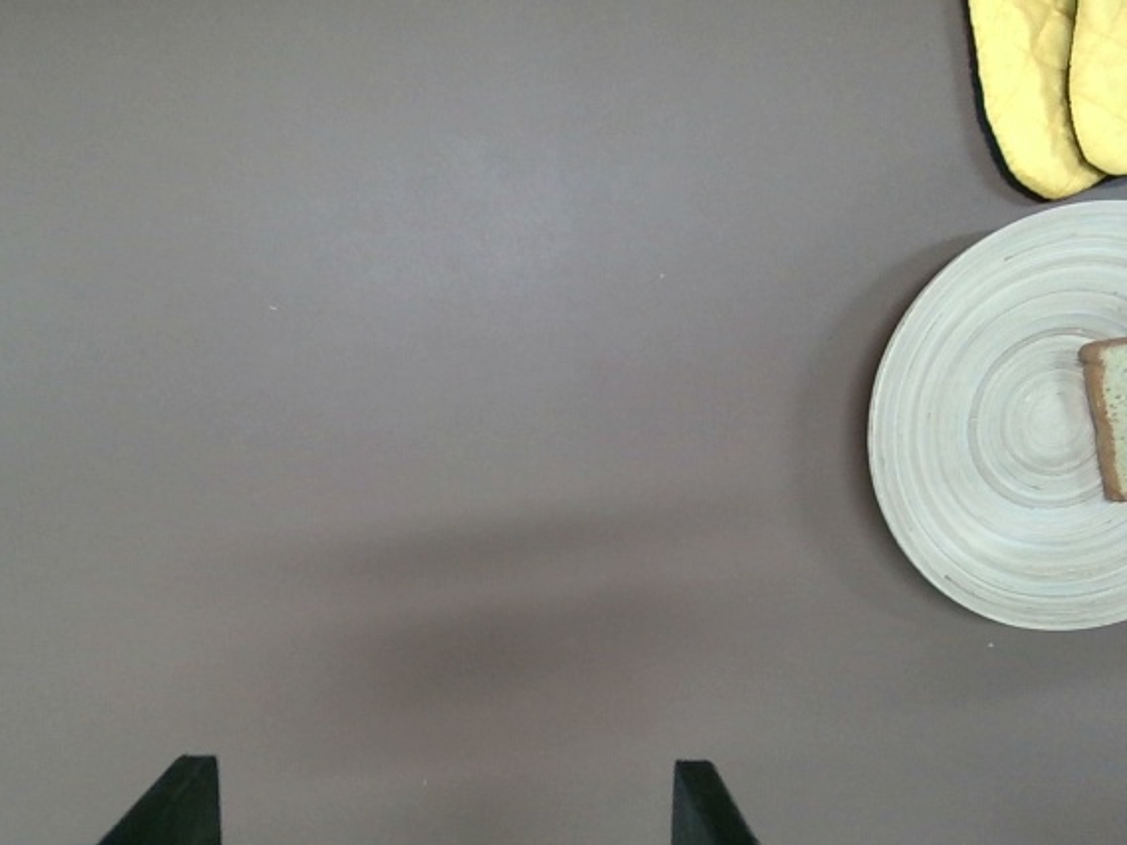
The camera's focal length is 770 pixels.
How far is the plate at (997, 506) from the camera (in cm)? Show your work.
Physical span ≈ 27.5 cm
Opposite edges: (998, 233), (998, 619)
Apparent span = 619 - 233 = 386 px
Distance from the camera = focal length · physical span / apparent span = 770 · 27.5 / 386 = 54.9 cm
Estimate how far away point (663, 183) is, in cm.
53.5
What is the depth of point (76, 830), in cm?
62.2
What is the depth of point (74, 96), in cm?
52.8
